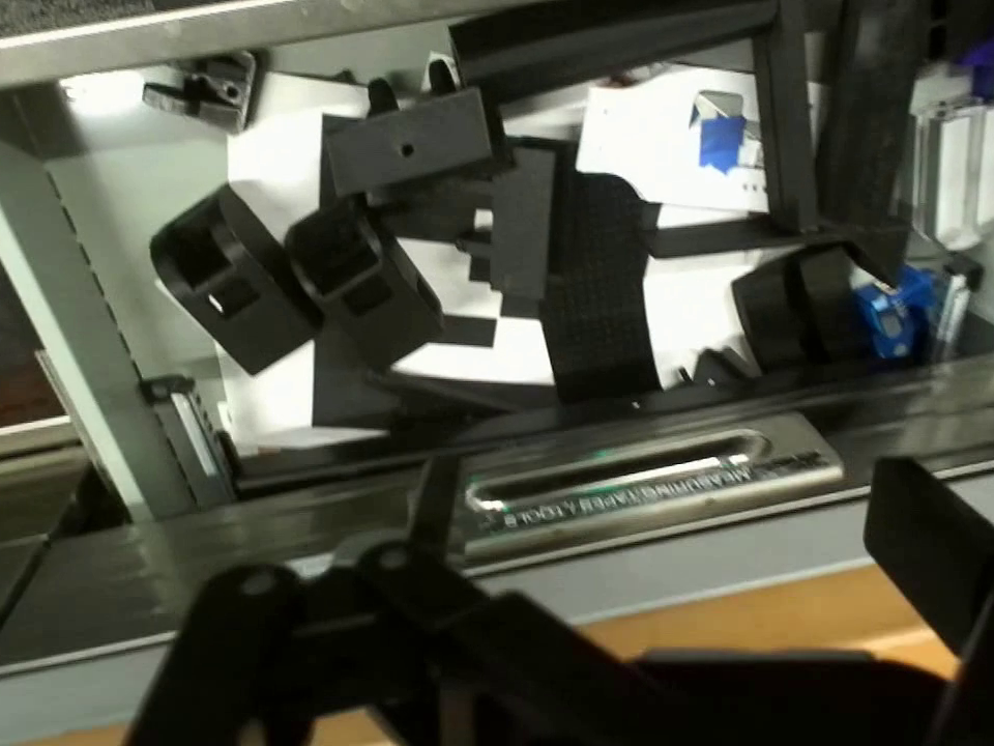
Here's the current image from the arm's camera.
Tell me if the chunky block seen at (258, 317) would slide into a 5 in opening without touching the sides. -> yes
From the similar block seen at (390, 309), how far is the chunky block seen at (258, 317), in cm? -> approx. 6.5 cm
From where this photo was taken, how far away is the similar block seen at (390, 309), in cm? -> approx. 38.8 cm
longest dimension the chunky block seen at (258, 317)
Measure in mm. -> approx. 88 mm
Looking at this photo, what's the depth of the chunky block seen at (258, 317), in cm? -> approx. 37.9 cm
